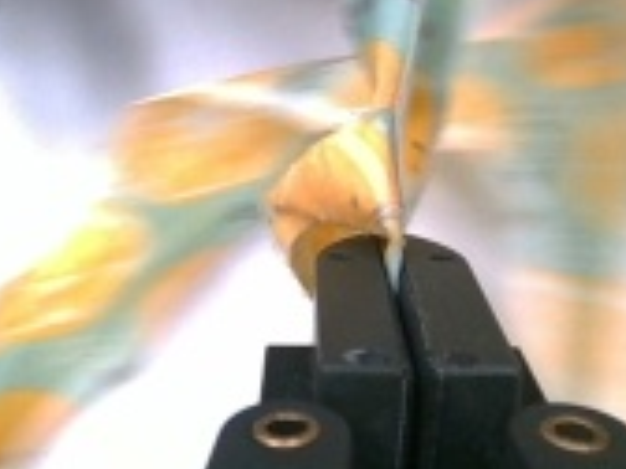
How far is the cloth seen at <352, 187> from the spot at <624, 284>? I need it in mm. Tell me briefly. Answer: distance from the cloth seen at <352, 187> to the spot at <624, 284> is roughly 109 millimetres
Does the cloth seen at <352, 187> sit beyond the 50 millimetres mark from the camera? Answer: Yes.
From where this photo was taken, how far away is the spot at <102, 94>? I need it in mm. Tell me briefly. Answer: From the viewpoint of this photo, the spot at <102, 94> is 242 millimetres away.
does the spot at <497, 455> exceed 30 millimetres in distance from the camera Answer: Yes.
